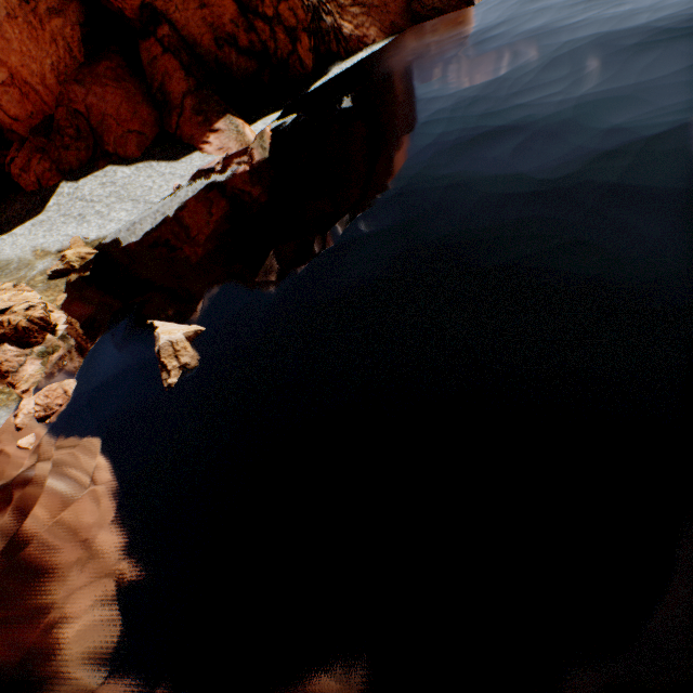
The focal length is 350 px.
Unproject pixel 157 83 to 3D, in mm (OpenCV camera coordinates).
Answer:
(-13923, -19348, 25531)

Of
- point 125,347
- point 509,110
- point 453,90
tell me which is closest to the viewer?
point 125,347

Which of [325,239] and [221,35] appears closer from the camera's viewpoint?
[325,239]

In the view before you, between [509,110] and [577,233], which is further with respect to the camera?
[509,110]

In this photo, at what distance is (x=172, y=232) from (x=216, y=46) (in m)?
18.2

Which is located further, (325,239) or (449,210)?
(325,239)

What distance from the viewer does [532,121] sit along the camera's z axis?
14016 mm

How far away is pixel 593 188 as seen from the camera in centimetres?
1048

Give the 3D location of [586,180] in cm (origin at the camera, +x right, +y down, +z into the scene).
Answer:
(748, -519, 1081)

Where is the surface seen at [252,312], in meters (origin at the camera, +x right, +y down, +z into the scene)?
(-3.26, -1.19, 12.07)

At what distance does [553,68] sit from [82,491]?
82.4ft

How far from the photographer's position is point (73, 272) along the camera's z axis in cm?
1973

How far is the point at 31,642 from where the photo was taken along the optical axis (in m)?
7.36

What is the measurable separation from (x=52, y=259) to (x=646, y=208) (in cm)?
2840

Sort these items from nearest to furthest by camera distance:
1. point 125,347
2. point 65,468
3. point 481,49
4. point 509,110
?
point 65,468
point 125,347
point 509,110
point 481,49

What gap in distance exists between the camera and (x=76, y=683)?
6.59m

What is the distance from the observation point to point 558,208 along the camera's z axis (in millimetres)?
10438

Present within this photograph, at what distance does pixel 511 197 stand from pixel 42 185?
3181 centimetres

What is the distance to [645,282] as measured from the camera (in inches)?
314

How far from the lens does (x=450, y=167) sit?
45.5ft

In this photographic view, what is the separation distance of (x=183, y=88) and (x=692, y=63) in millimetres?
28591

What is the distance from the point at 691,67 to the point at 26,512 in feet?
87.2

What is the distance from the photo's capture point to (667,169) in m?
10.0
